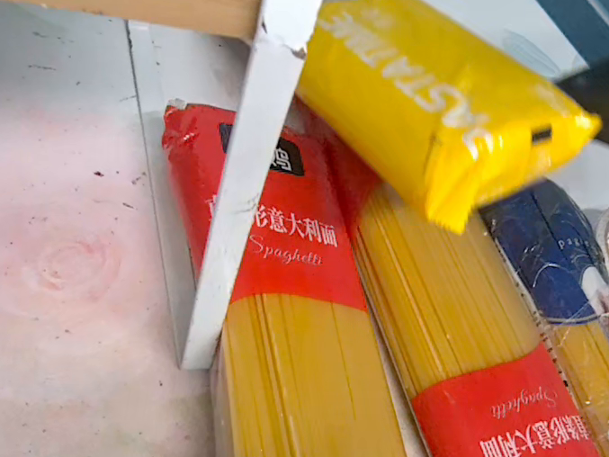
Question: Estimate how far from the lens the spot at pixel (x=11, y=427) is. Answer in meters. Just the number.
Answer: 0.227

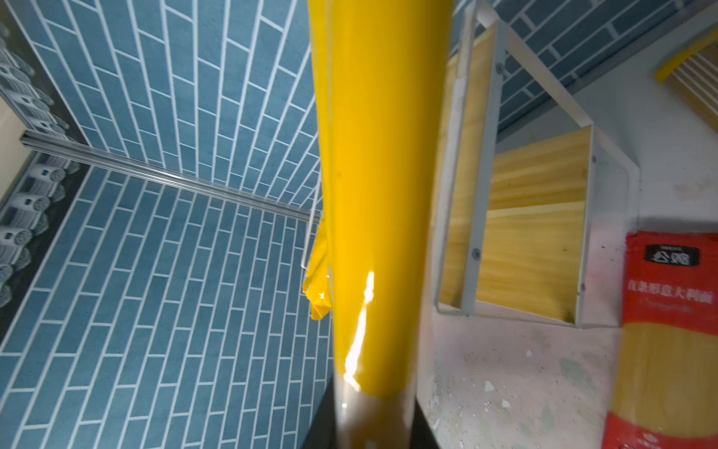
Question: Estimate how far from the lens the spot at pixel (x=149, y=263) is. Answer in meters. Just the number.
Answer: 0.673

